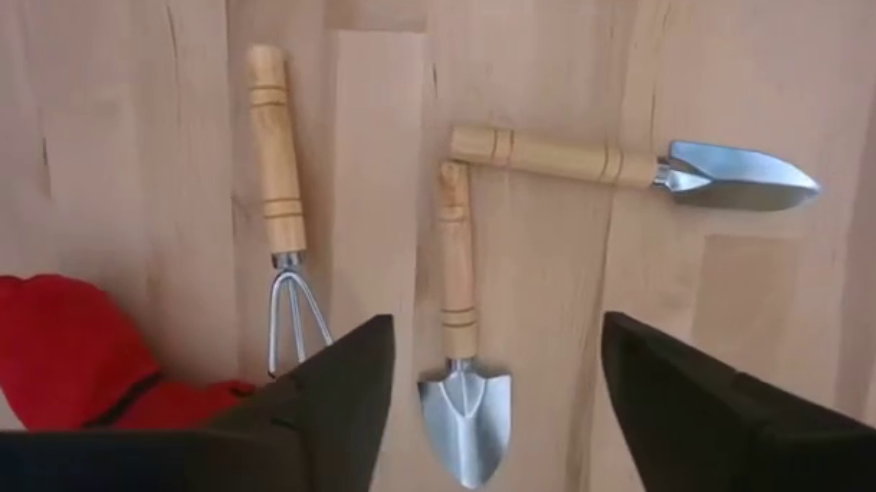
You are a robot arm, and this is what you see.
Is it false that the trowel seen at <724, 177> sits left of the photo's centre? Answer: yes
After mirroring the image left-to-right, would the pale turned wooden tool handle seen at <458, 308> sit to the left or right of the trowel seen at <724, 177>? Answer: right
